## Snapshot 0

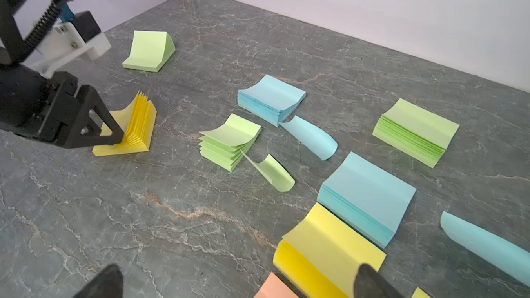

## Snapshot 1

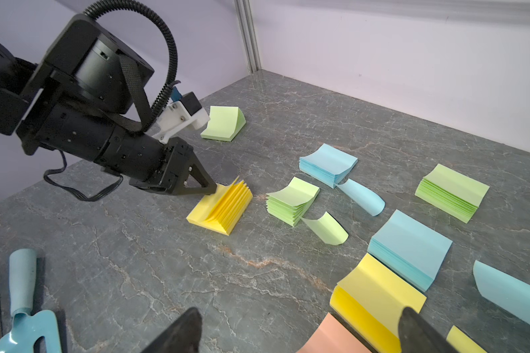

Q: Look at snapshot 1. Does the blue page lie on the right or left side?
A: right
